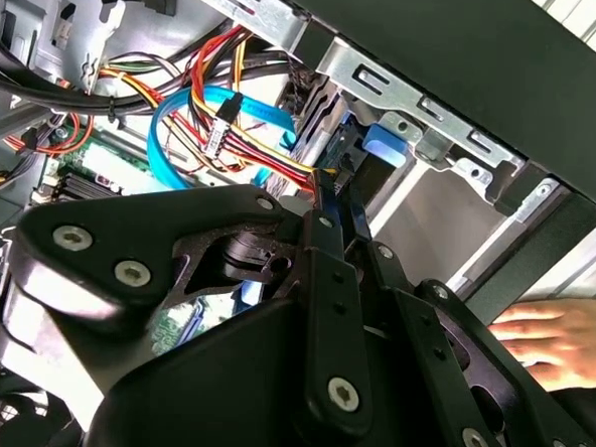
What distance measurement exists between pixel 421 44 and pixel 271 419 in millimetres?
111

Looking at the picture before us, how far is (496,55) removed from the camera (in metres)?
0.121

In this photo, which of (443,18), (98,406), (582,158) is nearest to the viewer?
(98,406)

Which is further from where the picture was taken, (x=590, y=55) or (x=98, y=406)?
(x=590, y=55)

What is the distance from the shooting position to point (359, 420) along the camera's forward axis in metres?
0.062

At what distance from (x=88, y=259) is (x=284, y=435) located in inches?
1.74

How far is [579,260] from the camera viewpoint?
36.7 centimetres

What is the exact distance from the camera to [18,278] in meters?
0.068

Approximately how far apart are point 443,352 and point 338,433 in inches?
1.46

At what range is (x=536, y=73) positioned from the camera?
0.123 meters

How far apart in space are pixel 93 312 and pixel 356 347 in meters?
0.047

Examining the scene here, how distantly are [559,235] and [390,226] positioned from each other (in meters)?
0.154

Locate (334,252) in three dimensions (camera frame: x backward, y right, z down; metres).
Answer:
(-0.107, 0.010, 0.008)

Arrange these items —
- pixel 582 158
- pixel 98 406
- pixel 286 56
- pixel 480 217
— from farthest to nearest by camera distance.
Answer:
pixel 286 56 → pixel 480 217 → pixel 582 158 → pixel 98 406

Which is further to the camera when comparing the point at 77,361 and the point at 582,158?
the point at 582,158

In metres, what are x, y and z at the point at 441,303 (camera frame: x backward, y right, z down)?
(-0.113, 0.041, 0.023)

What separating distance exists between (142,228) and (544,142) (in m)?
0.130

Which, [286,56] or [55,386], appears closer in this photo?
[55,386]

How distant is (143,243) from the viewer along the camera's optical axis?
7.8 centimetres

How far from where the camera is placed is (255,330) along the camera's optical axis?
7.9 centimetres

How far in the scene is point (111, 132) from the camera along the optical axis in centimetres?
30.0

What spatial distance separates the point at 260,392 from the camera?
0.220 ft

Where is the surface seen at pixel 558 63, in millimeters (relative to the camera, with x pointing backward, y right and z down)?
(-122, 81, -50)
